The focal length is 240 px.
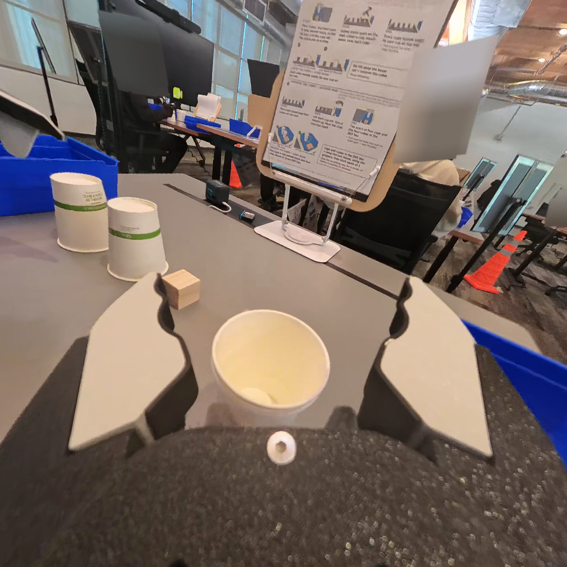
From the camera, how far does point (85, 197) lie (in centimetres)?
37.5

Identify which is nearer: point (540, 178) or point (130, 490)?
point (130, 490)

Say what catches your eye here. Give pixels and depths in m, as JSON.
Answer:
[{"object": "instruction stand", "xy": [331, 101], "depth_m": 0.511}]

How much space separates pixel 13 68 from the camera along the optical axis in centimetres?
325.6

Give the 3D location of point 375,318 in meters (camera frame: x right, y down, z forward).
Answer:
(0.177, 0.068, 0.460)

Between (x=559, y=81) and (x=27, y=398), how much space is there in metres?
7.765

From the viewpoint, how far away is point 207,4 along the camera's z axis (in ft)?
15.656

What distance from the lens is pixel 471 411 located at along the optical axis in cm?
6.0

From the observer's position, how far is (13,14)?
310.3cm

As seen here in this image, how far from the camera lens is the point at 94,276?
367 millimetres

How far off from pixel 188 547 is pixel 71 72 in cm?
601.8

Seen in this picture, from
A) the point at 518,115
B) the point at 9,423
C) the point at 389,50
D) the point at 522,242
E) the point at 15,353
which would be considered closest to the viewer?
the point at 9,423

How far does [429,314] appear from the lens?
91 millimetres

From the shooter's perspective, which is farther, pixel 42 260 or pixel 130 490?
pixel 42 260

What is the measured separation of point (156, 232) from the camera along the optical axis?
0.372 m

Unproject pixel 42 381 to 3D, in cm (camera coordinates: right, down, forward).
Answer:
(-23.6, 9.6, 23.3)

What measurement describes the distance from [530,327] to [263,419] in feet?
10.462

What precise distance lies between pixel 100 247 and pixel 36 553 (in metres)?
0.486
